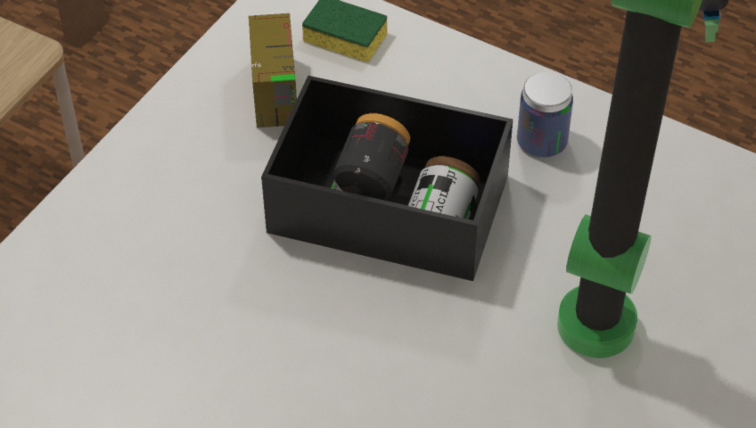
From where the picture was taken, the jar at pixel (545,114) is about 2.23 m away.
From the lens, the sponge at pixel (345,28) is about 2.42 m away.
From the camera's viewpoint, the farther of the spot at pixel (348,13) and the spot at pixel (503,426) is the spot at pixel (348,13).
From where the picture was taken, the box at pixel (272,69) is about 2.28 m away.
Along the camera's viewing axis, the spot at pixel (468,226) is 2.07 m out.
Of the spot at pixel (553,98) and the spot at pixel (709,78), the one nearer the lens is the spot at pixel (553,98).
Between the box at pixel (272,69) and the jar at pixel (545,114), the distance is 0.40 m.
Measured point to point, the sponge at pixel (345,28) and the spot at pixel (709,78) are 1.55 m apart.
